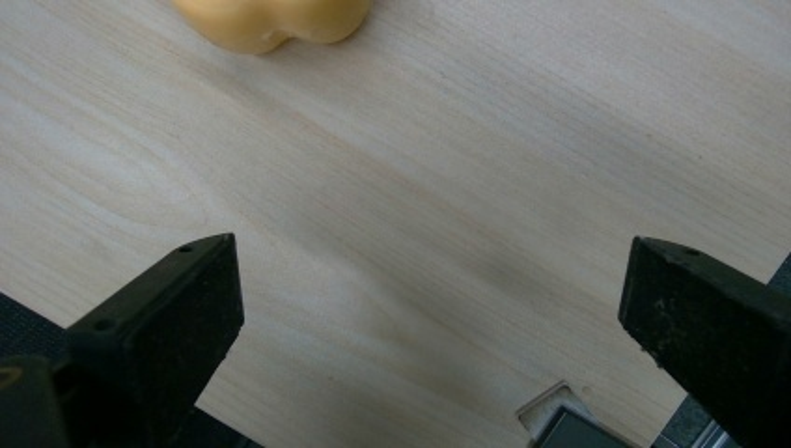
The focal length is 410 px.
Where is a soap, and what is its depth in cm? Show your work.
Location: (245, 25)
Edge pixels: (193, 27), (357, 27)
Apparent size = 357 - 193 = 164 px
Actual size ≈ 4.2 cm
Depth = focal length * actual size / apparent size = 410 * 4.2 / 164 = 10.5 cm
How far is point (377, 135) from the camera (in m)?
0.13
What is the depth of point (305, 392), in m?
0.14
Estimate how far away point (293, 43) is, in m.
0.13
